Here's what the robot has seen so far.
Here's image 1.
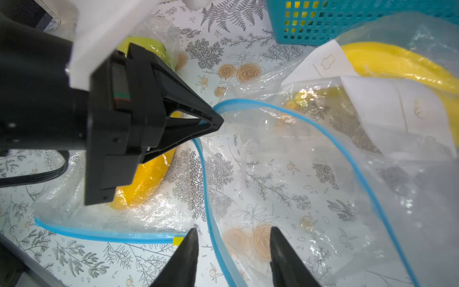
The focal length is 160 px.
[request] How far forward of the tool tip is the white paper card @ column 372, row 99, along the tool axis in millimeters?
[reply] 50 mm
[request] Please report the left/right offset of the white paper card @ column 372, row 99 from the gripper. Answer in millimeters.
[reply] right: 95 mm
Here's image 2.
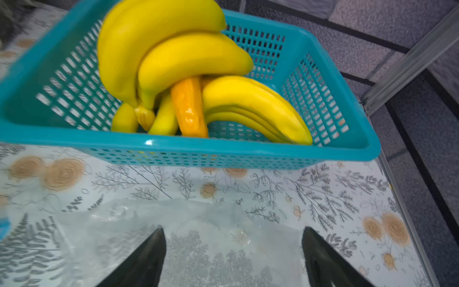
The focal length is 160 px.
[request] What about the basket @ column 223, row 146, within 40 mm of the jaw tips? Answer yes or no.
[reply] no
